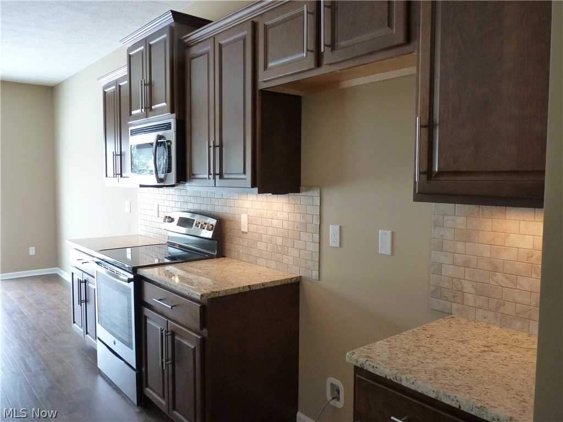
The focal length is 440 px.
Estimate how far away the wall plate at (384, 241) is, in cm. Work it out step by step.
Edge pixels: (385, 230), (385, 254)
Physical span ≈ 11.6 cm
Span in pixels = 254 - 230 = 24 px
Distance from the camera = focal length × physical span / span in pixels = 440 × 11.6 / 24 = 212.7 cm
